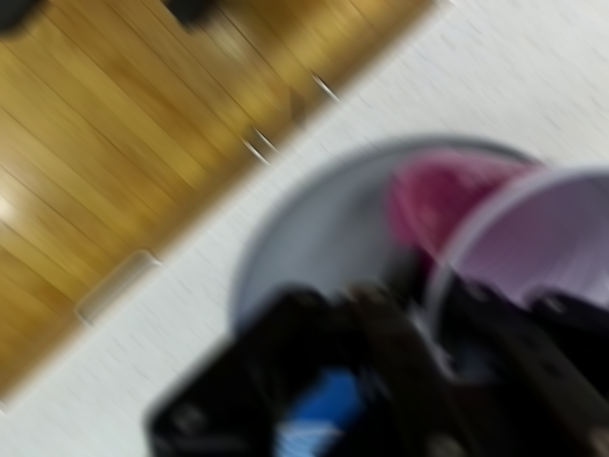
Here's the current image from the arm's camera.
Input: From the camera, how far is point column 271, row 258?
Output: 30.4cm
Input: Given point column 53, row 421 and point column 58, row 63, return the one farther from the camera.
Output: point column 58, row 63
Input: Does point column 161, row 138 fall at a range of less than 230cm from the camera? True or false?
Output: true
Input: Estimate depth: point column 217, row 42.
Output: 105.4cm
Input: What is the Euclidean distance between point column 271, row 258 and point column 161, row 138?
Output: 92.1cm
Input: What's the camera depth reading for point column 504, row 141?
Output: 28.7cm
